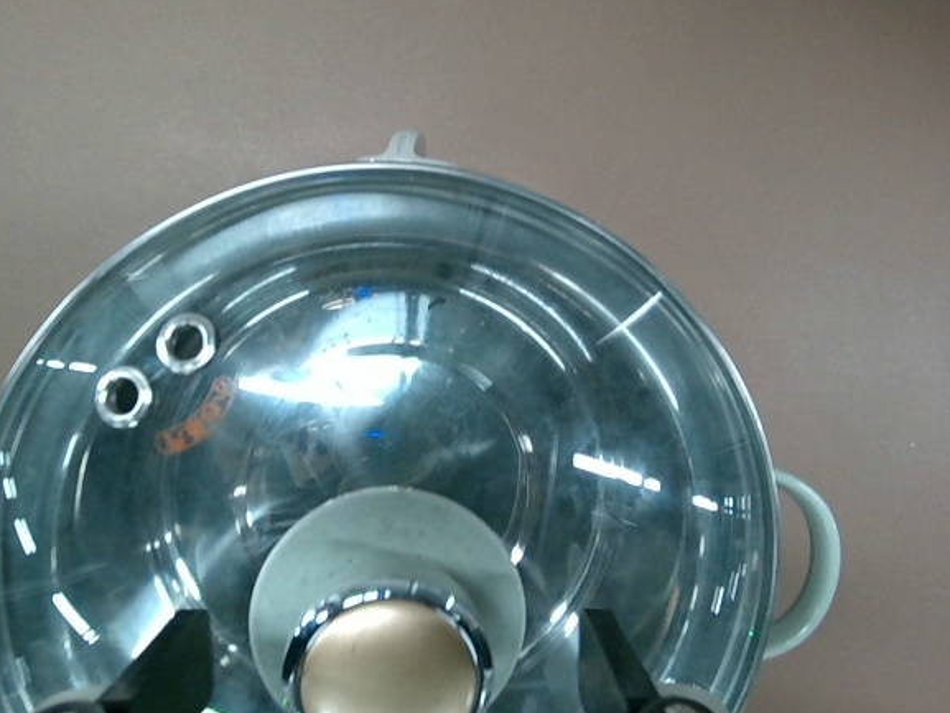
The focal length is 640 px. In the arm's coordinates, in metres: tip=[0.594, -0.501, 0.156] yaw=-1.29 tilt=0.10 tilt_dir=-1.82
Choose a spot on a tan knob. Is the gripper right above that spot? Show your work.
Tan knob: at (389, 675)
Where the gripper would land: (396, 623)
Error right in the image ≈ -0.001 m
Error up in the image ≈ 0.007 m, ignoring height (the point only appears below the landing spot because of the viewpoint)
Image right, in the arm's axes = (cos(yaw), sin(yaw)) = (cos(-1.29), sin(-1.29)) = (0.277, -0.961)
Image up, in the arm's axes = (-sin(yaw), cos(yaw)) = (0.961, 0.277)
Move = error right × image right + error up × image up = -0.001 × (0.277, -0.961) + 0.007 × (0.961, 0.277) = (0.006, 0.003) m
Target = tip + move = (0.594, -0.501) + (0.006, 0.003) = (0.600, -0.498) m
Length of the move = √(0.006² + 0.003²) = 0.007 m
Lined up (within 0.02 m)? 0.007 < 0.02, so yes
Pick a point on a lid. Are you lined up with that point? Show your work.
Lid: at (419, 330)
Where the gripper would land: (396, 623)
Error right in the image ≈ 0.011 m
Error up in the image ≈ 0.073 m
Image right, in the arm's axes = (cos(yaw), sin(yaw)) = (cos(-1.29), sin(-1.29)) = (0.277, -0.961)
Image up, in the arm's axes = (-sin(yaw), cos(yaw)) = (0.961, 0.277)
Move = error right × image right + error up × image up = 0.011 × (0.277, -0.961) + 0.073 × (0.961, 0.277) = (0.073, 0.010) m
Target = tip + move = (0.594, -0.501) + (0.073, 0.010) = (0.667, -0.491) m
Length of the move = √(0.073² + 0.010²) = 0.074 m
Lined up (within 0.02 m)? 0.074 ≥ 0.02, so no
